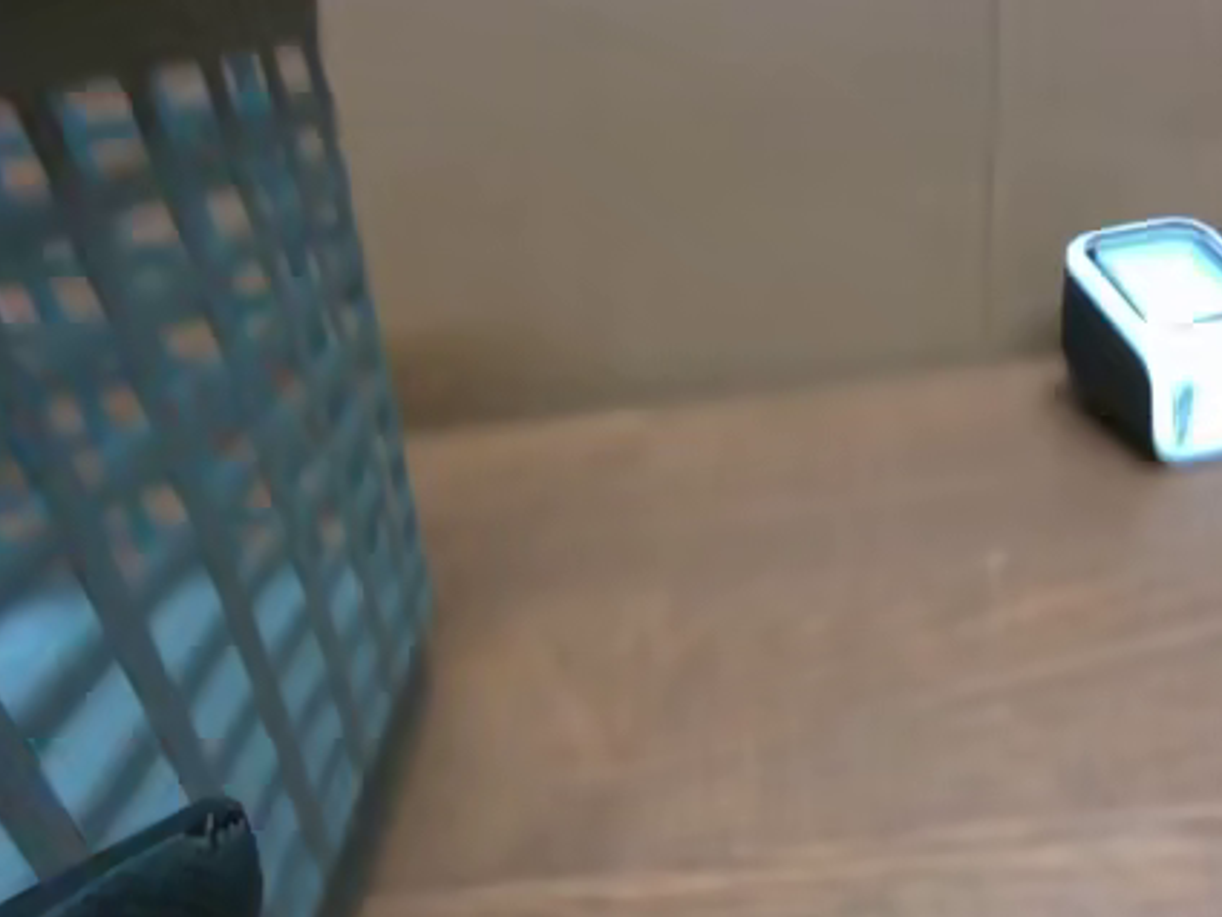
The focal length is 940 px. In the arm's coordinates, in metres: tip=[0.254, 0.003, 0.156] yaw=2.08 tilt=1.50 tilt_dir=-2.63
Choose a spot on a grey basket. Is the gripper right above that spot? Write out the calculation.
Grey basket: at (119, 589)
Going straight down, the gripper lands: below the picture
Offset right in the picture ≈ -0.118 m
Offset up in the picture ≈ 0.081 m
Picture right, in the arm's axes = (cos(yaw), sin(yaw)) = (cos(2.08), sin(2.08)) = (-0.487, 0.873)
Picture up, in the arm's axes = (-sin(yaw), cos(yaw)) = (-0.873, -0.487)
Move = offset right * picture right + offset up * picture up = -0.118 * (-0.487, 0.873) + 0.081 * (-0.873, -0.487) = (-0.013, -0.142) m
Target = tip + move = (0.254, 0.003) + (-0.013, -0.142) = (0.241, -0.139) m
Distance to move = sqrt((-0.013)^2 + (-0.142)^2) = 0.143 m
Lined up (within 0.02 m)? 0.143 >= 0.02, so no
